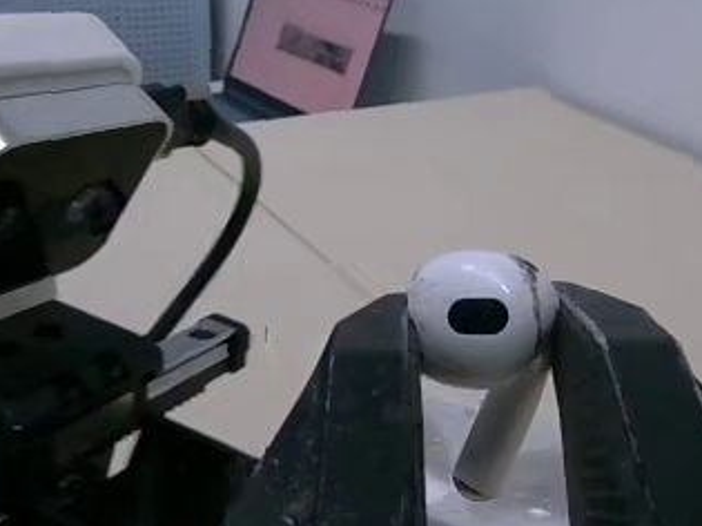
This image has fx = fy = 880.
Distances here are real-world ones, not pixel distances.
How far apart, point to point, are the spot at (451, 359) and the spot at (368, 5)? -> about 94.9 cm
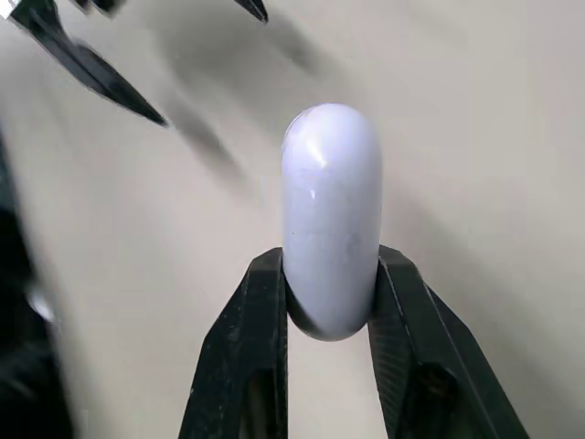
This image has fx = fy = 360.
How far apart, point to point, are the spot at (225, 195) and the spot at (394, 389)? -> about 16.7 cm
